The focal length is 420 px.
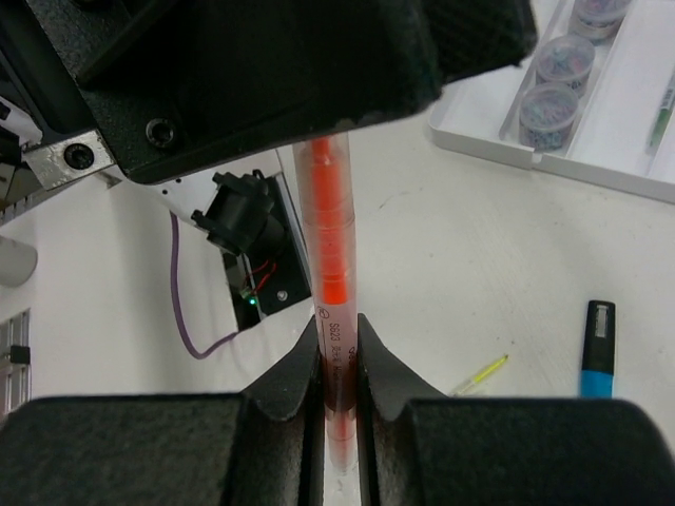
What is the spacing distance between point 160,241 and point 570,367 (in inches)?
23.16

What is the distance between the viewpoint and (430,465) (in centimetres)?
3.0

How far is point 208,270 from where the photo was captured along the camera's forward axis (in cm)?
60.5

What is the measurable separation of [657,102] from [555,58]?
12.5 cm

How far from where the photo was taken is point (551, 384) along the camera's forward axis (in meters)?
0.420

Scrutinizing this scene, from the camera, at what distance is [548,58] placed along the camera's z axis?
1.554 ft

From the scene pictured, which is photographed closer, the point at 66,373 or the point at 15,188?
the point at 66,373

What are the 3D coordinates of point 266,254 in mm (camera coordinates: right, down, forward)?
(-107, -7, 560)

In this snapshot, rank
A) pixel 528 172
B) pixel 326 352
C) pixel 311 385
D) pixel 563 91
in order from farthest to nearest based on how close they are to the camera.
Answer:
pixel 528 172, pixel 563 91, pixel 326 352, pixel 311 385

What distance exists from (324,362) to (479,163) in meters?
0.481

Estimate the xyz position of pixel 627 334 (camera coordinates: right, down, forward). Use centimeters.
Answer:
(28.2, 7.6, 41.1)

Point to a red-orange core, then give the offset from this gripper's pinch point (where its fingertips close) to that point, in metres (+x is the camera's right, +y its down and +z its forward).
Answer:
(329,232), offset (-0.002, -0.023, -0.066)

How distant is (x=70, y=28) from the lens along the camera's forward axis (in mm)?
80

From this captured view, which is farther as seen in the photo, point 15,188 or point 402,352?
point 15,188

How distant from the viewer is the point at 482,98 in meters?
0.544

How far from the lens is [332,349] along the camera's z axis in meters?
0.103

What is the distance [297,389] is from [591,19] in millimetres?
585

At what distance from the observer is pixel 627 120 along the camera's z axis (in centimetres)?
47.0
